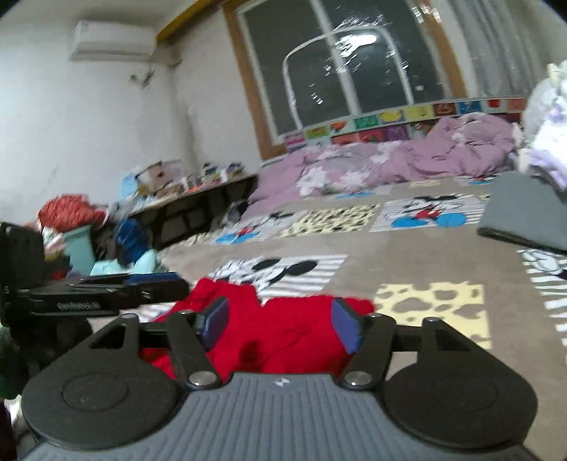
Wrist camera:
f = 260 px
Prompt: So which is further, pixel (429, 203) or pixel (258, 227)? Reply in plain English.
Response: Looks like pixel (258, 227).

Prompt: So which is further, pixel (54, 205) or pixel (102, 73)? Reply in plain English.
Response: Looks like pixel (102, 73).

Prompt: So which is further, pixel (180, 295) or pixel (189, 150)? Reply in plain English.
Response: Looks like pixel (189, 150).

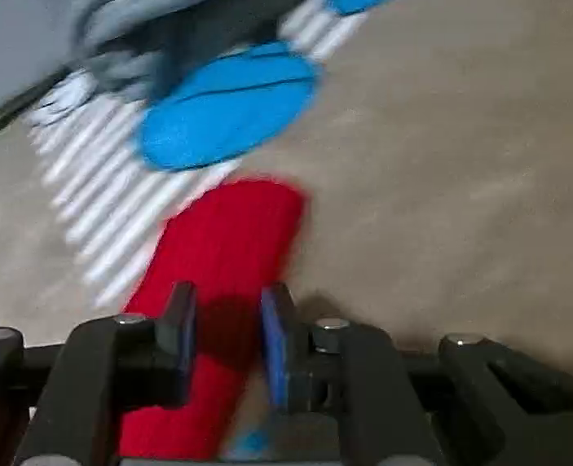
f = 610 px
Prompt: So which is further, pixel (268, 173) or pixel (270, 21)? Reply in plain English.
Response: Looks like pixel (270, 21).

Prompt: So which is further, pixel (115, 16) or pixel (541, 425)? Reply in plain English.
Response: Looks like pixel (115, 16).

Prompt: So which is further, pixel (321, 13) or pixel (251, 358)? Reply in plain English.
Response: Looks like pixel (321, 13).

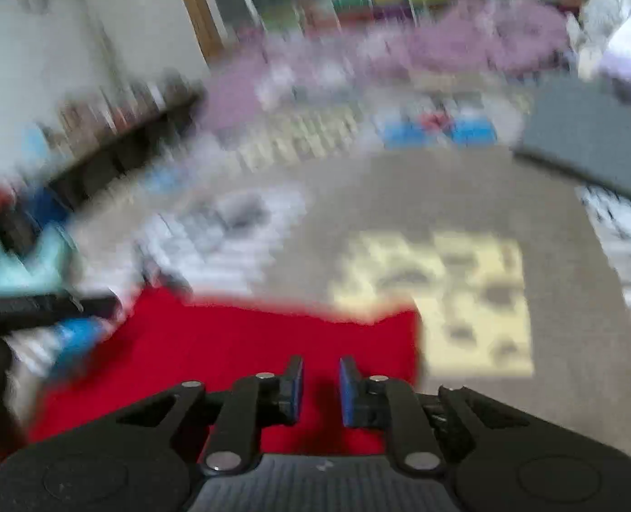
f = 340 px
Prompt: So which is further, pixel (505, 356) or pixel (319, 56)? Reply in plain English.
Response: Looks like pixel (319, 56).

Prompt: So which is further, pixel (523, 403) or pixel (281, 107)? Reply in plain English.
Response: Looks like pixel (281, 107).

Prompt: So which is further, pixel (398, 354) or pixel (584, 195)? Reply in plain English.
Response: Looks like pixel (584, 195).

